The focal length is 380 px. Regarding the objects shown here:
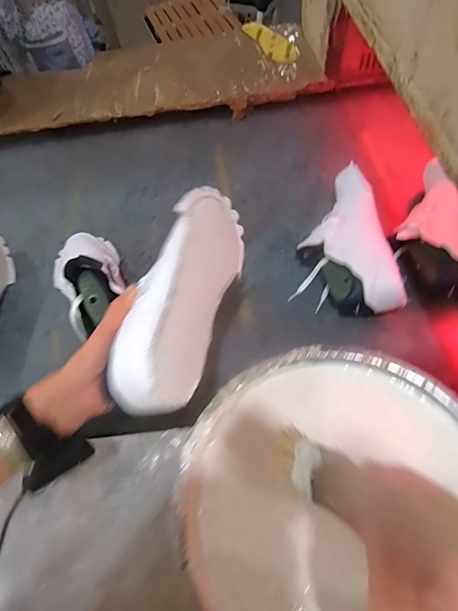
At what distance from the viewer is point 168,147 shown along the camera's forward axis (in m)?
0.86

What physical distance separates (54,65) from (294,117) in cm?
71.9

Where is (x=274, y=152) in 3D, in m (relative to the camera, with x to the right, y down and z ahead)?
(0.099, -0.333, 0.822)

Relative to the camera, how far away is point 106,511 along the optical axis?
0.47 metres

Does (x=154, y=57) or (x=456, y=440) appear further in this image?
(x=154, y=57)

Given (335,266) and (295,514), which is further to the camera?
(335,266)

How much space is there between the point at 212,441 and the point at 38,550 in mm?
263

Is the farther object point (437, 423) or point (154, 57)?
point (154, 57)

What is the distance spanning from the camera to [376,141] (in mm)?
834

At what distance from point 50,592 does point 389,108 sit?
1078mm

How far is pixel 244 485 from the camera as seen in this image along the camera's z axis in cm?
39.2

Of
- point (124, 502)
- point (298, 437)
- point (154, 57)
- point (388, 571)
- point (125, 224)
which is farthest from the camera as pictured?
point (154, 57)

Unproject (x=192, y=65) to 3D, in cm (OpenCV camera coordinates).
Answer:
(-9.6, -62.1, 98.0)

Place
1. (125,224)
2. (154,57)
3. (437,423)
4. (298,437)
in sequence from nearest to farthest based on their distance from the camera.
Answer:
(298,437), (437,423), (125,224), (154,57)

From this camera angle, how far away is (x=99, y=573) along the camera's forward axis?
17.29 inches

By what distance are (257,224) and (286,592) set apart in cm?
56.3

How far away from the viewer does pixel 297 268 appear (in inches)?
26.24

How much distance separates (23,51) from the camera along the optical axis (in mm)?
1049

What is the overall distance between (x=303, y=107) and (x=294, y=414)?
0.75 m

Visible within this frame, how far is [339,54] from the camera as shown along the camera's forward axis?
853 mm

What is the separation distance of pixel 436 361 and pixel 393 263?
0.16 meters

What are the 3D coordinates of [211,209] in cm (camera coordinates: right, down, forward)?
(-2.1, -11.9, 46.5)

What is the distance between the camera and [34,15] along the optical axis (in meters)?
0.97
